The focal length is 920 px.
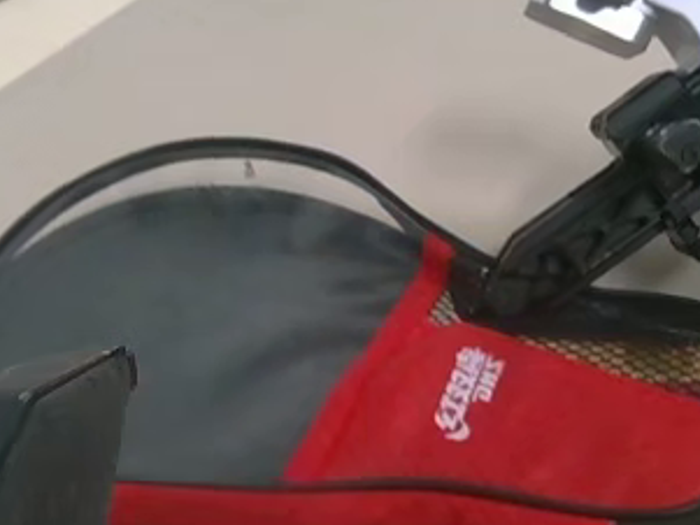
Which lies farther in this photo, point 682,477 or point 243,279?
point 243,279

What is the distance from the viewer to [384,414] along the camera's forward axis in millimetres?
305

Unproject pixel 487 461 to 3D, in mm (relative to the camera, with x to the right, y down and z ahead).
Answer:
(42, 62, 281)

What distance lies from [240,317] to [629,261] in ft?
0.503

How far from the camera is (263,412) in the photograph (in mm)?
316

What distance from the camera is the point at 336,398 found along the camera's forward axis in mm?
316

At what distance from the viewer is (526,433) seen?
0.289m

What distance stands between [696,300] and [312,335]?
0.142 m

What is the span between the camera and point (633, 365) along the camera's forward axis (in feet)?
1.022

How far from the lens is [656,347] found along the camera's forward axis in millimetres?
315

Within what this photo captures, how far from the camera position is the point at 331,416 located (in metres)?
0.310

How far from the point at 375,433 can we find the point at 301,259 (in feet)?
0.342

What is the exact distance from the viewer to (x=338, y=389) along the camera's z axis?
1.050 ft

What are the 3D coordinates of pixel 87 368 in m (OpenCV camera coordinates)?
(-0.026, 0.011, 0.090)

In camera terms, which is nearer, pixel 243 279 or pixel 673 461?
pixel 673 461

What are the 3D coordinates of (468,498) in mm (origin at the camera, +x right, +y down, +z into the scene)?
(35, 71, 269)

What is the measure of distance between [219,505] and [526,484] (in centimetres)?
9.4

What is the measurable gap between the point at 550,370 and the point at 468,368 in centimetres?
2.8

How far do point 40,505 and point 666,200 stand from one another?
273 mm

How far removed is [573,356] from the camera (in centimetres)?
31.9
